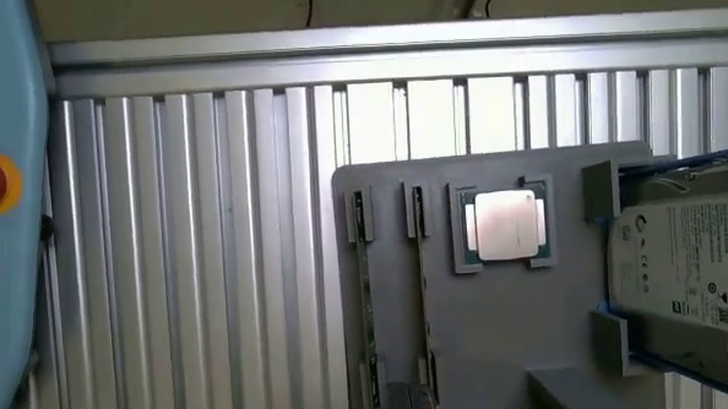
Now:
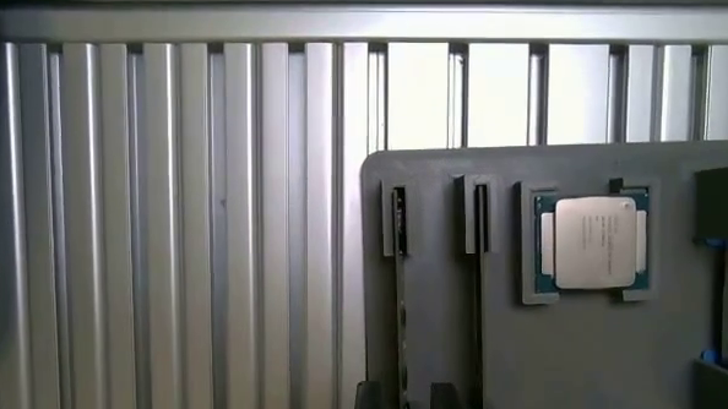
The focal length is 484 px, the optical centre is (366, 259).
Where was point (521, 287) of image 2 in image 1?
[454, 260]
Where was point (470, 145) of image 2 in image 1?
[412, 157]
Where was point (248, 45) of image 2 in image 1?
[242, 92]
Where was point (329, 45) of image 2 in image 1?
[303, 89]
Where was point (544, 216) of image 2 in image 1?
[467, 207]
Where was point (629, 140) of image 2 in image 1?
[533, 146]
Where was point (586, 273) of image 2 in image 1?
[500, 248]
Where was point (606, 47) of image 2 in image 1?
[510, 78]
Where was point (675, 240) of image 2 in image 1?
[571, 220]
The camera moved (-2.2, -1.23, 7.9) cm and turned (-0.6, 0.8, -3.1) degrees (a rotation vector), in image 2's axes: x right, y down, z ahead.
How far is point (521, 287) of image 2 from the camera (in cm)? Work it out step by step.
Match in image 1: (454, 260)
Lens distortion: small
Corrected for the turn = (454, 260) rotated by (0.6, -0.8, 3.1) degrees = (447, 260)
Shift in x = 447 − 521 = -74 px
Pixels from centre = 447 − 366 = 81 px
Depth = (focal length × move right − pixels from centre × move ahead) ÷ shift = (484 × (-2.2) − 81 × 7.9) ÷ (-74) = (-1064.8 − 639.9) ÷ (-74) = -1704.7 ÷ (-74) = 23.0 cm
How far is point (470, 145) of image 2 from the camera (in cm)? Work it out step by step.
Match in image 1: (412, 157)
Lens distortion: small
Corrected for the turn = (412, 157) rotated by (0.6, -0.8, 3.1) degrees = (411, 154)
Shift in x = 411 − 470 = -59 px
Pixels from centre = 411 − 366 = 45 px
Depth = (focal length × move right − pixels from centre × move ahead) ÷ shift = (484 × (-2.2) − 45 × 7.9) ÷ (-59) = (-1064.8 − 355.5) ÷ (-59) = -1420.3 ÷ (-59) = 24.1 cm
